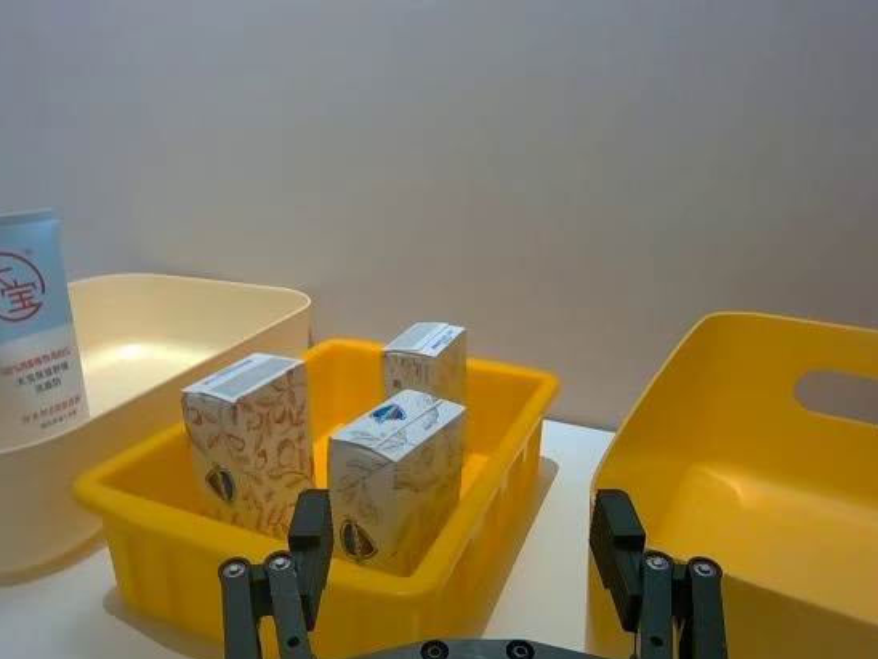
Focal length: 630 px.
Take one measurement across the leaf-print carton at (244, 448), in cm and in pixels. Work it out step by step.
Real size ≈ 6.7 cm
Endpoints: (192, 453), (311, 442)
Size in pixels = √((311 - 192)² + (453 - 442)²) = 120 px
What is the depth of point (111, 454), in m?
0.343
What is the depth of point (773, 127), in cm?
39.9
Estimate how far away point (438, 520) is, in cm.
29.5
